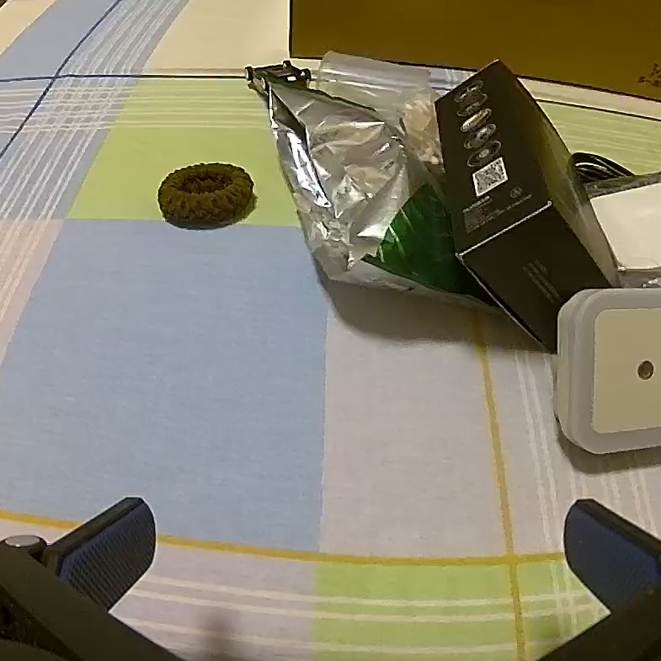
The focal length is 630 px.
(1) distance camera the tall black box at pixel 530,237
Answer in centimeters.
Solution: 23.2 centimeters
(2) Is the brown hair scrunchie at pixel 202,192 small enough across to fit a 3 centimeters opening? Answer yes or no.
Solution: No
